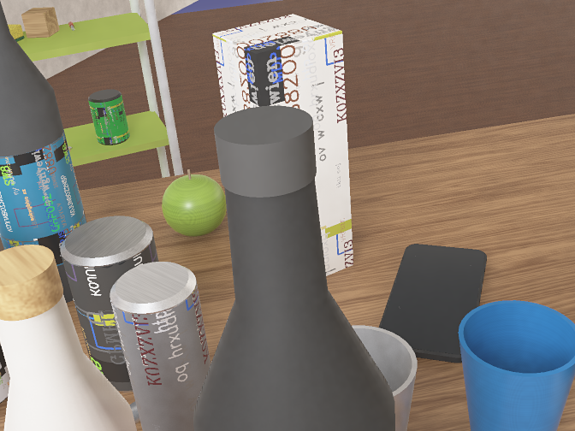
1. Camera distance of the cup seen at (518, 351)? Tell me briefly.
The depth is 49.7 cm.
2. Camera distance of the phone seen at (434, 298)? Tell me briefly.
The depth is 62.7 cm.
3. Camera distance of point (308, 313)? Tell me briefly.
The depth is 24.4 cm.
4. Camera distance of point (492, 304)? Tell me briefly.
The depth is 48.5 cm.
5. Camera distance of the can seen at (162, 342)? Tell me briefly.
The depth is 44.8 cm.
6. Camera distance of point (200, 294)? Tell me briefly.
The depth is 67.5 cm.
